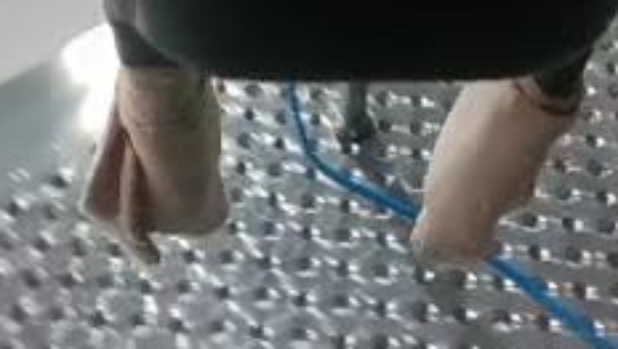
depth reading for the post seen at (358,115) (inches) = 12.9
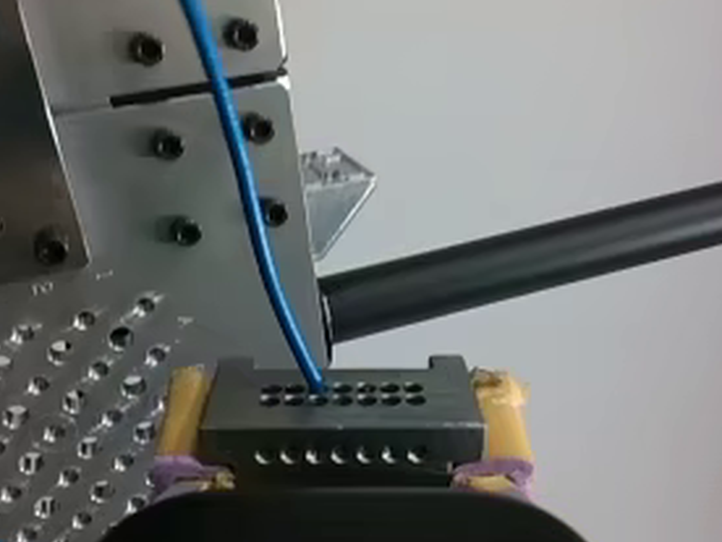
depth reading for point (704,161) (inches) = 44.8
